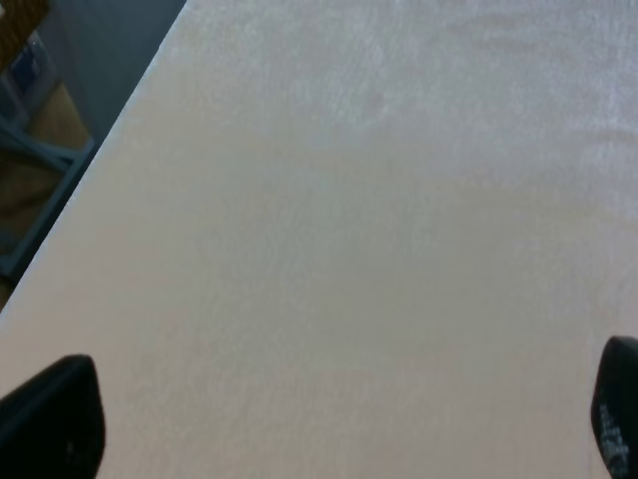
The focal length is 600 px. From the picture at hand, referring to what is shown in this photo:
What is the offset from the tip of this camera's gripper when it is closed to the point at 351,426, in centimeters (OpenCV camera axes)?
(1.1, 6.7, 19.8)

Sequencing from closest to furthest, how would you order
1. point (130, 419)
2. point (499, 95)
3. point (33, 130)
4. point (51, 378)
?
1. point (51, 378)
2. point (130, 419)
3. point (499, 95)
4. point (33, 130)

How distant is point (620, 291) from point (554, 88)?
0.179m

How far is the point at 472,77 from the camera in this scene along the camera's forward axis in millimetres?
478

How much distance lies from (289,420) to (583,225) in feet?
0.749

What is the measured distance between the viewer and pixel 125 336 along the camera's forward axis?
1.157 ft

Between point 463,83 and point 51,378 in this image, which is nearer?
point 51,378

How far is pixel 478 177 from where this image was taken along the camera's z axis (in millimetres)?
422

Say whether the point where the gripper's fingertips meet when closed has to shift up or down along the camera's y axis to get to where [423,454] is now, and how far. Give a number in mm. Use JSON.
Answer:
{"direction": "down", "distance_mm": 78}

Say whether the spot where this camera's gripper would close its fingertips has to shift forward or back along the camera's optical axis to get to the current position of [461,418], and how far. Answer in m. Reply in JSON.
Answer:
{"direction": "forward", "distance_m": 0.200}

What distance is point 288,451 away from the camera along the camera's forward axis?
31.3cm

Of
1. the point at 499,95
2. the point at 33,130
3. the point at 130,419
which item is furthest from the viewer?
the point at 33,130

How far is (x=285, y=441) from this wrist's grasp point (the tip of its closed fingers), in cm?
20.8

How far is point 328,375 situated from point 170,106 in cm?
24.7

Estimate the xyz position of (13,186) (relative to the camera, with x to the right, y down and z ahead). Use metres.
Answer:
(-0.731, -0.134, 1.435)

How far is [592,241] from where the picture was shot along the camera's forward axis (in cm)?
39.0

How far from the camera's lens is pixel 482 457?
312 mm

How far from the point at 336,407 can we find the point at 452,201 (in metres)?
0.164

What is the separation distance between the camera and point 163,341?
1.151ft

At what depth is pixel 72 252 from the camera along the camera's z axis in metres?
0.387

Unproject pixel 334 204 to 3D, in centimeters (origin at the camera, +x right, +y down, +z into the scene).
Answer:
(0.7, -2.6, 40.9)

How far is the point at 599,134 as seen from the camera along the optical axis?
1.450ft

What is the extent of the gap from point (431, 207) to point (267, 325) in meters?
0.138

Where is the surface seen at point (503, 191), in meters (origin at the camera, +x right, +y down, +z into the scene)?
(0.123, -0.035, 0.415)

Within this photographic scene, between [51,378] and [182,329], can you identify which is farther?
[182,329]

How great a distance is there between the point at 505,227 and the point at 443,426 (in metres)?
0.143
